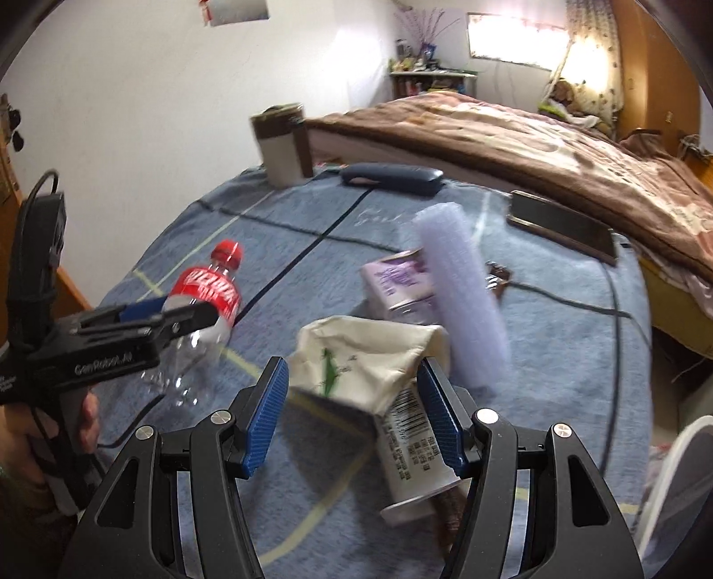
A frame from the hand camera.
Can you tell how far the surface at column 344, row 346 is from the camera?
roughly 13.8 centimeters
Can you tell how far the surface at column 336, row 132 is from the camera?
roughly 65.8 centimeters
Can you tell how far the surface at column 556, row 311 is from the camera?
roughly 17.9 centimeters
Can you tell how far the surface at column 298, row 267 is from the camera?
roughly 26.4 centimeters
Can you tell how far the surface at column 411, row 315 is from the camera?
roughly 16.7 centimeters
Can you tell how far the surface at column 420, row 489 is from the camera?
roughly 8.3 centimeters
